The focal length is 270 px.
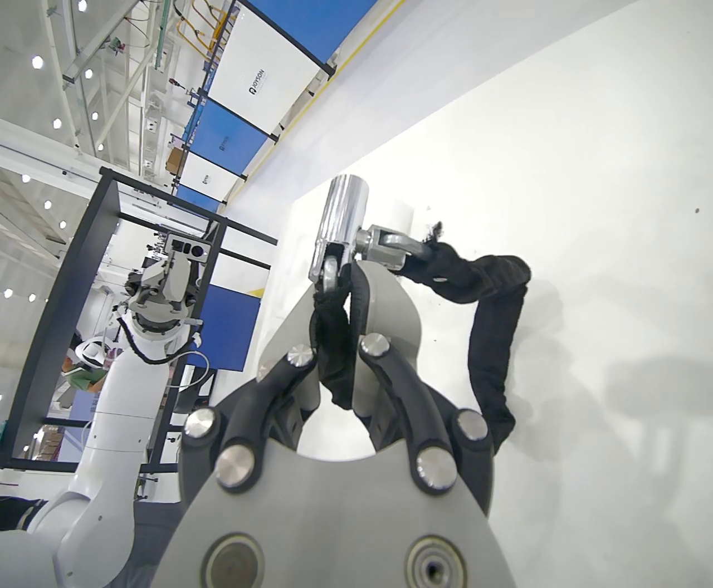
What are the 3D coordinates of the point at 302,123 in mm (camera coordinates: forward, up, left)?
(3276, 2061, 499)

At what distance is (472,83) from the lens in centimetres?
122.6

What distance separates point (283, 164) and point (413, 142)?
11.229ft

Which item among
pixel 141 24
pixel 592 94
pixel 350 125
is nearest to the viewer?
pixel 592 94

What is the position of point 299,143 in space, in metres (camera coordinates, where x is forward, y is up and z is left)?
(3.165, 1.745, 0.515)

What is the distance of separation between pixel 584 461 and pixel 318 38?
3826mm

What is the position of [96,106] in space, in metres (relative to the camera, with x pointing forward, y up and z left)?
(4.450, 3.287, 4.390)

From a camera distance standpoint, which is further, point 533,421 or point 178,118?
point 178,118

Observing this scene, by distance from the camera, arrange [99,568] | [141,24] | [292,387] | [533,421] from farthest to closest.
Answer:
[141,24], [99,568], [533,421], [292,387]

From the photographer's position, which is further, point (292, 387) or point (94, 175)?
point (94, 175)

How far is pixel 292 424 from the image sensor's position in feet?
0.268

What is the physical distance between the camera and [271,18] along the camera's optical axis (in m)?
2.568

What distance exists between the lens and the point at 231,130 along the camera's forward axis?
4048mm

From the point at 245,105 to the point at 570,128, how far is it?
443.6 centimetres

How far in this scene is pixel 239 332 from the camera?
2.124 m

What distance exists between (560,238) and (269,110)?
4.398 m

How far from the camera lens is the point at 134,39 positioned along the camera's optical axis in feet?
13.035

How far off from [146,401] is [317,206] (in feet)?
1.692

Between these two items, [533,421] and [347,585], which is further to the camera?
[533,421]

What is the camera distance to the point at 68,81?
11.542 ft

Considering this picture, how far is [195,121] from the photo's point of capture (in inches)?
160.06

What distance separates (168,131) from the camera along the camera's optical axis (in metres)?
4.849

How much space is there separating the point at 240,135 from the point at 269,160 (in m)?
0.604
